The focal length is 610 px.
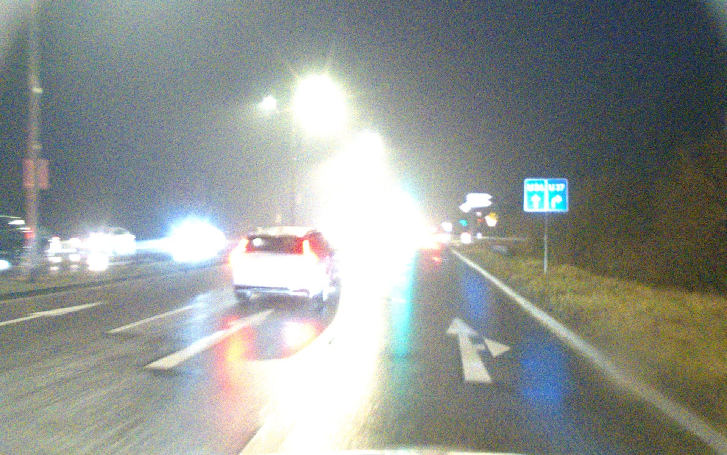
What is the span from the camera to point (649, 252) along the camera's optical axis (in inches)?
698

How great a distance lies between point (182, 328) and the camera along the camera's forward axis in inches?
356

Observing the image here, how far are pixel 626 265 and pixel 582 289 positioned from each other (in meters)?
4.56

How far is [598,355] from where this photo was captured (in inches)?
310

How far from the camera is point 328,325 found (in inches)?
379

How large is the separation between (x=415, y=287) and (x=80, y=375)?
11.5 m

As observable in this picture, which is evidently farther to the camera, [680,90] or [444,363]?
[444,363]

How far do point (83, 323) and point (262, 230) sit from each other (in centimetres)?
375

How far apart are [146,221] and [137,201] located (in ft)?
10.7

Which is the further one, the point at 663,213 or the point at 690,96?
the point at 663,213

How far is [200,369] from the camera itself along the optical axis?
6.51 meters

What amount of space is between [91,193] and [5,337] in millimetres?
53841

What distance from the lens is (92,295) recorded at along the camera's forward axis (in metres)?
12.6

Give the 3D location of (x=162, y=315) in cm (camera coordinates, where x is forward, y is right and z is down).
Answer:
(1019, -345, 145)

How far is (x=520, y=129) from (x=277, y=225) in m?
9.93

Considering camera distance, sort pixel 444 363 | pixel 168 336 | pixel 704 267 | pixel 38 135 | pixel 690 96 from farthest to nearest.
pixel 704 267, pixel 38 135, pixel 168 336, pixel 444 363, pixel 690 96

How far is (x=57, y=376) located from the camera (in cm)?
612

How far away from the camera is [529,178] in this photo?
18.2 meters

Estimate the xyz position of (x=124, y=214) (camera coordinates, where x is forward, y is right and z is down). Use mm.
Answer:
(61806, -24775, -920)

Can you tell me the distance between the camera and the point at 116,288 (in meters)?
14.1

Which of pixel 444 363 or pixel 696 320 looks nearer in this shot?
pixel 444 363

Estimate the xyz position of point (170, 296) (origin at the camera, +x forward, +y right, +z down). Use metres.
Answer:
(12.81, -4.16, 1.45)

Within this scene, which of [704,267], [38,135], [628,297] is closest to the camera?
[628,297]
